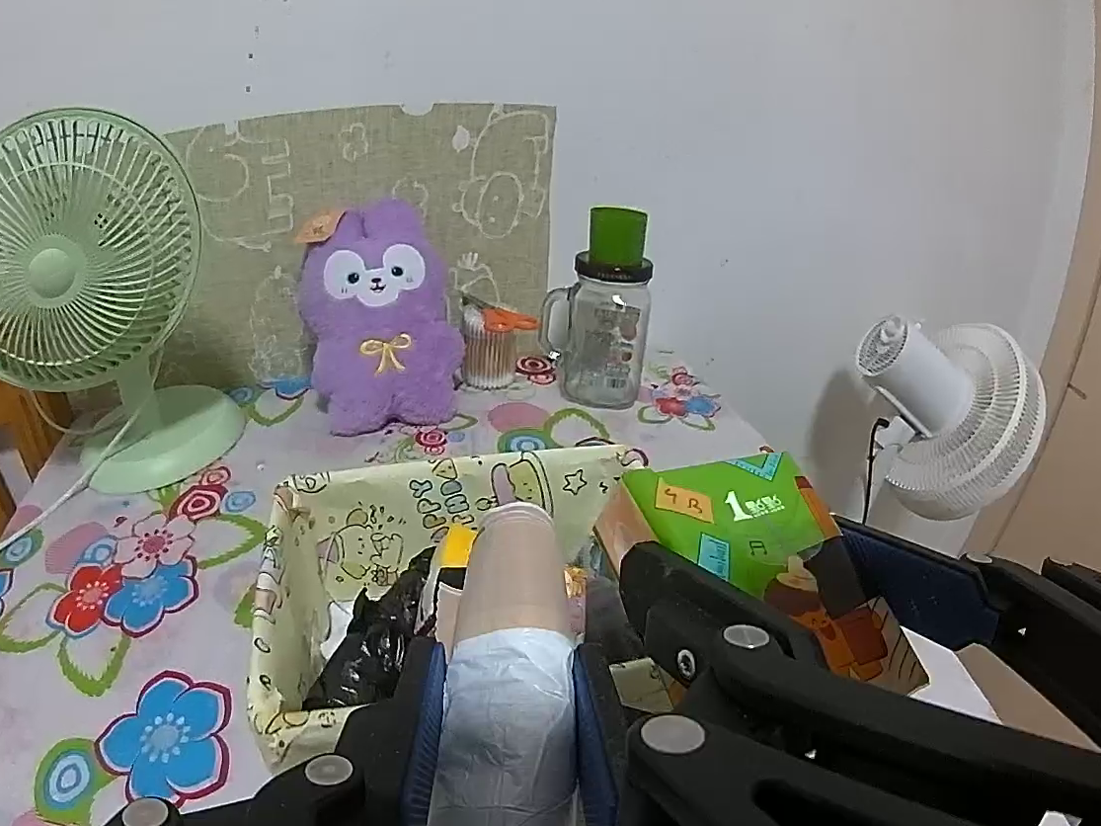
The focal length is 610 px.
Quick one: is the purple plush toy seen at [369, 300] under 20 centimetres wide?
yes
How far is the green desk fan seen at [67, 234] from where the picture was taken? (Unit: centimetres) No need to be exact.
29 centimetres
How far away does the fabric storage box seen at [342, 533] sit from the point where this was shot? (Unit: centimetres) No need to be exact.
32 centimetres
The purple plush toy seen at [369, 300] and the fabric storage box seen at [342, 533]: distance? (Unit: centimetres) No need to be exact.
26 centimetres
